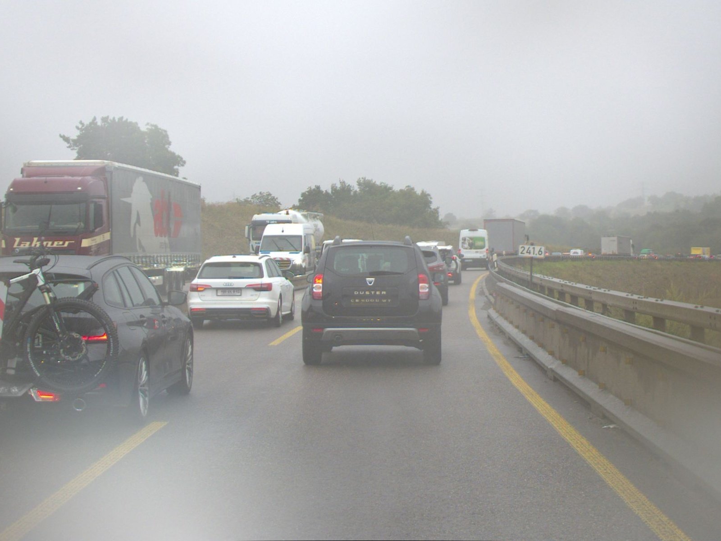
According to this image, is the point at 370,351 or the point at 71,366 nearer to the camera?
the point at 71,366

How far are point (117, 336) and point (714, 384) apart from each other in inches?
174

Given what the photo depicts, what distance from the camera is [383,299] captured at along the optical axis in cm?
1888

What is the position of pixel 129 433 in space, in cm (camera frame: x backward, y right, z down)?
(-1122, -168, 117)

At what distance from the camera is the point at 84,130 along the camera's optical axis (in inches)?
438

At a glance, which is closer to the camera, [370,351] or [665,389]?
[665,389]

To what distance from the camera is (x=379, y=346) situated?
1906 centimetres

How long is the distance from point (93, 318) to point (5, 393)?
0.81m

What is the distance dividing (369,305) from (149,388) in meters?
7.80

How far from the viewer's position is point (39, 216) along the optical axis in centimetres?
1109

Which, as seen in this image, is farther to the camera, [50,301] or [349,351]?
[349,351]

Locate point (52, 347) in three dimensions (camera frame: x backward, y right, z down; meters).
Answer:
(-11.12, -2.22, 0.55)

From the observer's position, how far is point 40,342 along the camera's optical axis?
1138 centimetres

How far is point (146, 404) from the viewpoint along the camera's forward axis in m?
11.1

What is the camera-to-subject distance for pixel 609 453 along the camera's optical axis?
11.2 meters

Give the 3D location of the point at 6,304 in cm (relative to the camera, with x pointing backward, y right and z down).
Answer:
(-1099, -252, 24)

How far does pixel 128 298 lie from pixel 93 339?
390 millimetres

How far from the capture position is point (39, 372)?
36.3 feet

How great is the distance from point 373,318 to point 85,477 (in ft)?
27.2

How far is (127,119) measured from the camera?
441 inches

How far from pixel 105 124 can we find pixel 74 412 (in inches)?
82.1
